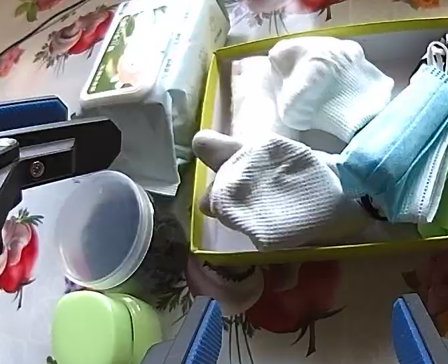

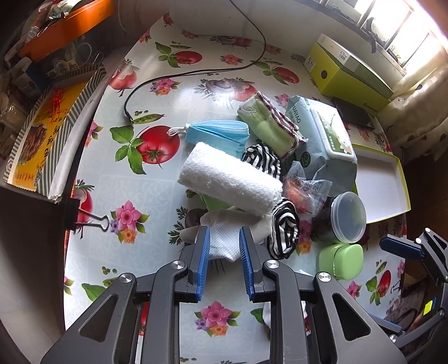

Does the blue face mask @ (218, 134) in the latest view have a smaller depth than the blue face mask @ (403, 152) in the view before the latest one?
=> Nope.
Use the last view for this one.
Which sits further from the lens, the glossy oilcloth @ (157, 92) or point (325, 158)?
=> glossy oilcloth @ (157, 92)
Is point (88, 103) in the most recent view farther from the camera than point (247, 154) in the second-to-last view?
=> Yep.
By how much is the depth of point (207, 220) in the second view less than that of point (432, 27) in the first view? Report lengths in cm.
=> 6.2
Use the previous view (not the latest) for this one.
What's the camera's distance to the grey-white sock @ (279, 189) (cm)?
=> 20.7
